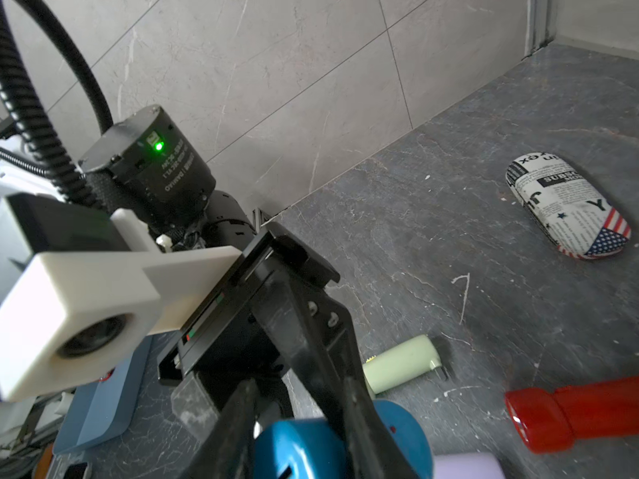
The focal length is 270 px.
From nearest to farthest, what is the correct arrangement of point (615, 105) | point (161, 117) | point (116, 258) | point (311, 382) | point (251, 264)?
1. point (116, 258)
2. point (311, 382)
3. point (251, 264)
4. point (161, 117)
5. point (615, 105)

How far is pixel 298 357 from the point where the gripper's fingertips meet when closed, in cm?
1.4

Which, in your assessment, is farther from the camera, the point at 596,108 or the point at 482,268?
the point at 596,108

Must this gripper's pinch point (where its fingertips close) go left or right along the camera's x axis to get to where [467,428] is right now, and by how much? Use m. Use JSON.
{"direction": "right", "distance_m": 0.157}

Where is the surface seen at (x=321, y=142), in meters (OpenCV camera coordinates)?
(0.001, -0.220, 0.653)

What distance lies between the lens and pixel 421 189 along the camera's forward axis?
0.496m

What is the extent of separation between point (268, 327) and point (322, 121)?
58.4 centimetres

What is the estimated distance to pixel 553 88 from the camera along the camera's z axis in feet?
1.578

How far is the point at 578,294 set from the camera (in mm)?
308

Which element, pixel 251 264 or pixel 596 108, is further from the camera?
pixel 596 108

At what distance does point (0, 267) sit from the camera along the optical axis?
0.064 meters

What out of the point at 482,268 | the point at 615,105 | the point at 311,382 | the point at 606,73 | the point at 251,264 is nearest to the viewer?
the point at 311,382

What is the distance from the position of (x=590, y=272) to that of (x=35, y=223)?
17.63 inches

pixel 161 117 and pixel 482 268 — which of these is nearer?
pixel 161 117

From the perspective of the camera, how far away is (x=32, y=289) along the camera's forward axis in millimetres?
61

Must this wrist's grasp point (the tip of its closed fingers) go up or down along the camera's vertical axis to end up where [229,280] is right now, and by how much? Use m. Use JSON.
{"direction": "up", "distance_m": 0.031}

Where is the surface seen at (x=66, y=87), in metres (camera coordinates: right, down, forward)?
(-0.471, -0.264, 0.467)

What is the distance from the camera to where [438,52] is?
0.586 metres

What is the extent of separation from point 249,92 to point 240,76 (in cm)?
3.2

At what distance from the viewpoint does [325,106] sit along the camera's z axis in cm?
60.3

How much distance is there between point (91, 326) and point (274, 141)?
606mm

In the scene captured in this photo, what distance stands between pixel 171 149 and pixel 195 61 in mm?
447

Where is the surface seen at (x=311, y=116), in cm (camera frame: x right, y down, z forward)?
(-2.0, -26.1, 60.9)

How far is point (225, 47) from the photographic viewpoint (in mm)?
491

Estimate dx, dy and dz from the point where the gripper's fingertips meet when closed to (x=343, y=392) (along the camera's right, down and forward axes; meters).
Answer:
(0.015, 0.005, 0.010)

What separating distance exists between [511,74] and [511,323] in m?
0.480

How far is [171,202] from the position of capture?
0.535 ft
